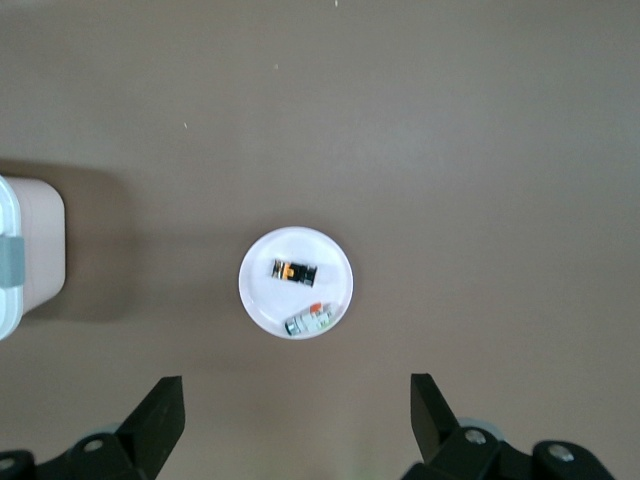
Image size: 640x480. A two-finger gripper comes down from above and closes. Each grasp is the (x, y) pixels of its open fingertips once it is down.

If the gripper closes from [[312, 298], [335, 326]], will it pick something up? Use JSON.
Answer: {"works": true}

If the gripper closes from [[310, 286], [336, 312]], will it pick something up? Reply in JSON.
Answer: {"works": false, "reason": "too_narrow"}

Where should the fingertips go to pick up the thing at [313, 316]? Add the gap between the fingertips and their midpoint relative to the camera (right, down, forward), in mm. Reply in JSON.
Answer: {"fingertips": [[236, 266], [258, 272]], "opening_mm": 37, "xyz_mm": [-123, 45, 633]}

